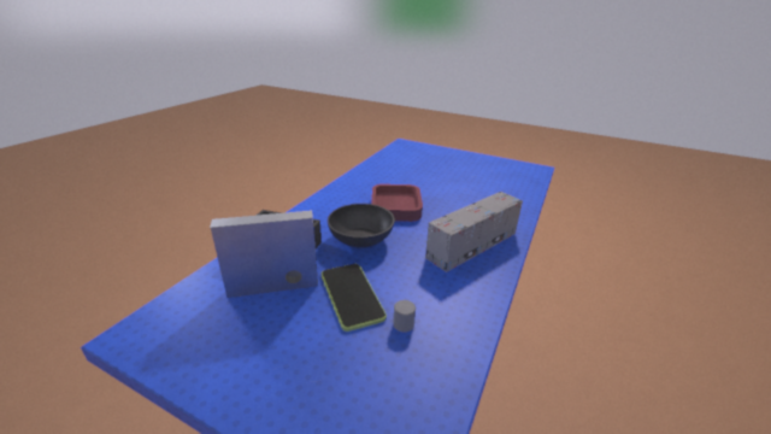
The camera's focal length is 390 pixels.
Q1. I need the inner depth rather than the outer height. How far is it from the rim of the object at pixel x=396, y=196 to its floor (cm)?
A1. 1.9

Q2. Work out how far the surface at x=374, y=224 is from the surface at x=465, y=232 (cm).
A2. 20.3

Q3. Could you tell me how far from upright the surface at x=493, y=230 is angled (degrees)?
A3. 0

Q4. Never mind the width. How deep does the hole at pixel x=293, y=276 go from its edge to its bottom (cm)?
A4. 1.7

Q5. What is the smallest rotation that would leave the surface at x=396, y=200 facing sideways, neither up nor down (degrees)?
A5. 90

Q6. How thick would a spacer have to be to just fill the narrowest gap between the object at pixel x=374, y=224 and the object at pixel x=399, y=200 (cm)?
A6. 2.3

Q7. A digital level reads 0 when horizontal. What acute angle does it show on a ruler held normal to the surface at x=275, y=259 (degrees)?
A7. 0

